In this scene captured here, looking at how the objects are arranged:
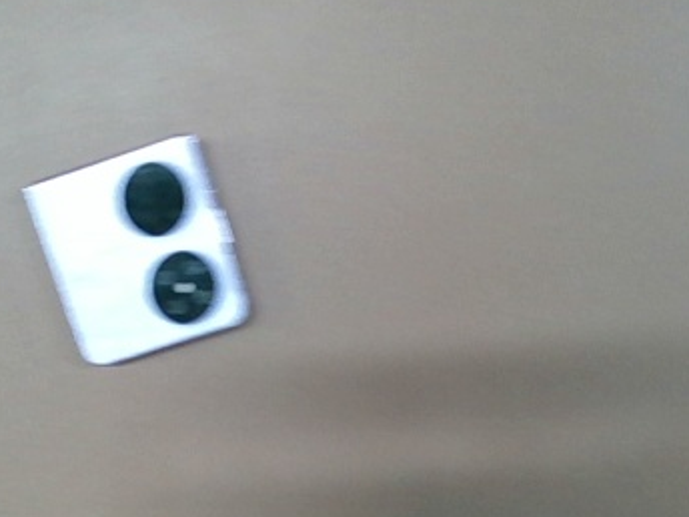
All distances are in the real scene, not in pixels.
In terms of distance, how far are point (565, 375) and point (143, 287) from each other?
196mm

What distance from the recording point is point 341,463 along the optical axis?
1.169 feet

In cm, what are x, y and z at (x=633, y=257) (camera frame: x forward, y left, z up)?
(36.1, -12.9, 0.0)

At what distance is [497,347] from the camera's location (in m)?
0.358

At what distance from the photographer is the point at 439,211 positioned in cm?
35.4

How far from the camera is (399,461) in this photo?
358 mm

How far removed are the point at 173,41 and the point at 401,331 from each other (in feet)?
0.542

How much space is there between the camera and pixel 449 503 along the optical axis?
36.1 cm

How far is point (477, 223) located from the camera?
35.5 cm

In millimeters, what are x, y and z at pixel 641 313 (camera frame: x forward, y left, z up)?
(362, -133, -25)

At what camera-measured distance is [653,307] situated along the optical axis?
0.362 meters

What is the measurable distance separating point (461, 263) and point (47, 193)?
0.190 metres

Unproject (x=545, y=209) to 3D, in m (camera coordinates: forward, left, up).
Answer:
(0.357, -0.089, 0.021)

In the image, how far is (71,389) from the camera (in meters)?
0.347

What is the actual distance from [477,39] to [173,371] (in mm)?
201

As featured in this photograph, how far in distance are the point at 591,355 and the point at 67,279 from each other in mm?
241

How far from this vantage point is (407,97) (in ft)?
1.150
